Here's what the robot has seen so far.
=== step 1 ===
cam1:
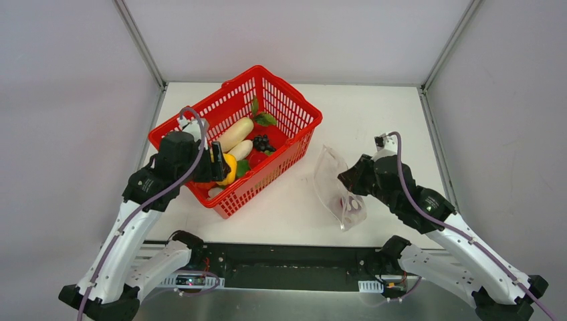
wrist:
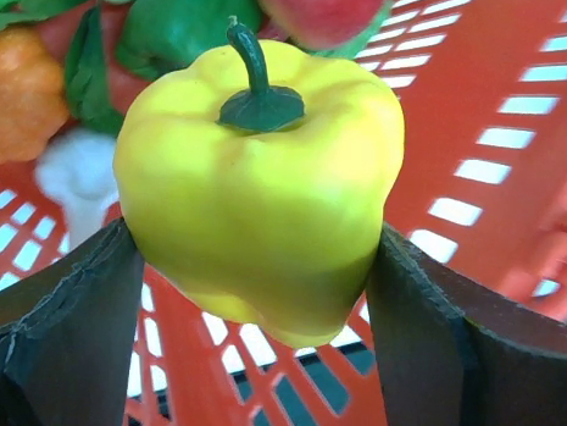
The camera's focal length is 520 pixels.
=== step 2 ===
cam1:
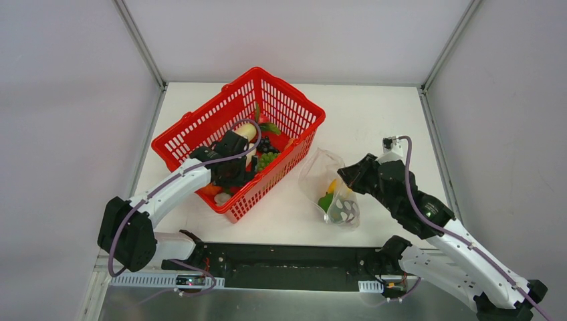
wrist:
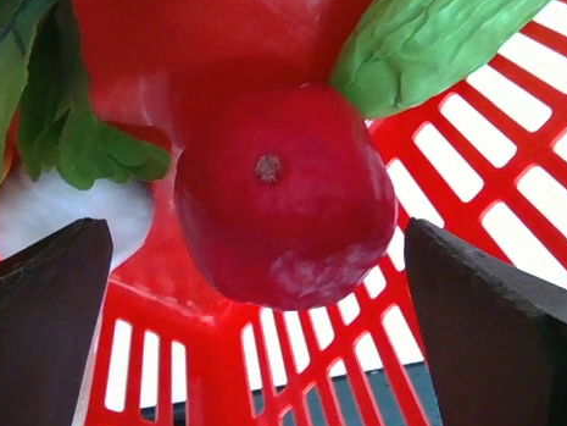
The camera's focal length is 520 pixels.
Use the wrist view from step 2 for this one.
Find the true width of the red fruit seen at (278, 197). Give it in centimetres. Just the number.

6.4

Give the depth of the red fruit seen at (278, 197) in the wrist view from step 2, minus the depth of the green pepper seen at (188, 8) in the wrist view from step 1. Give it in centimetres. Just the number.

-15.4

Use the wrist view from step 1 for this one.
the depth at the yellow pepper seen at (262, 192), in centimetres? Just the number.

10.7

